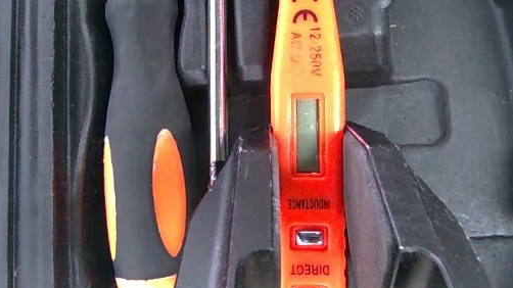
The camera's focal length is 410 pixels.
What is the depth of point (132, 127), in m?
0.100
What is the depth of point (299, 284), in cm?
9.2
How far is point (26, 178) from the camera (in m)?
0.098
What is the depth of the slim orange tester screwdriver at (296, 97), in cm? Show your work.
True size ≈ 1.7 cm
Edge pixels: (271, 98), (344, 97)
Apparent size = sqrt((344 - 271)^2 + (98 - 97)^2) = 73 px
Depth = focal length * true size / apparent size = 410 * 1.7 / 73 = 9.5 cm
